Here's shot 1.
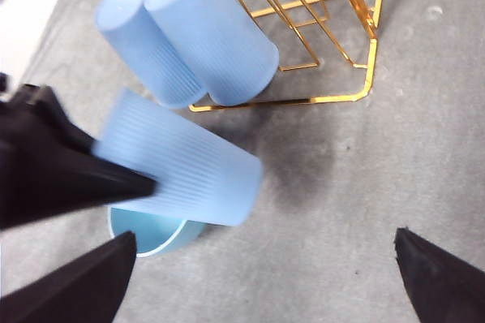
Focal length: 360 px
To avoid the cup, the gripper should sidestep right.
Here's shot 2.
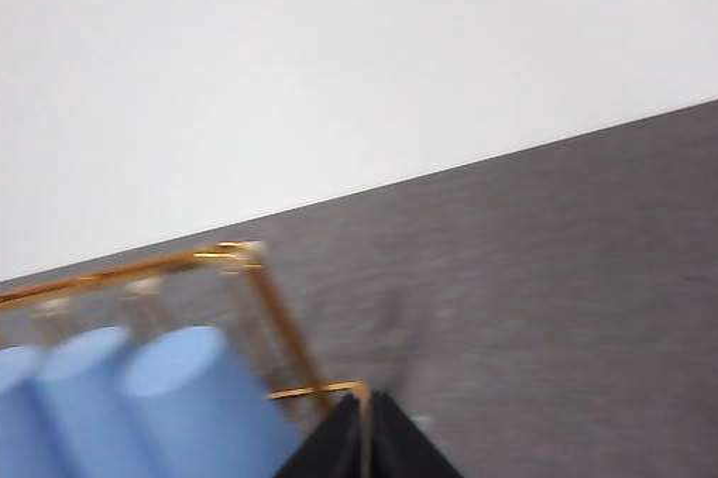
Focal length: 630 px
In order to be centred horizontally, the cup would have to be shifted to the right.
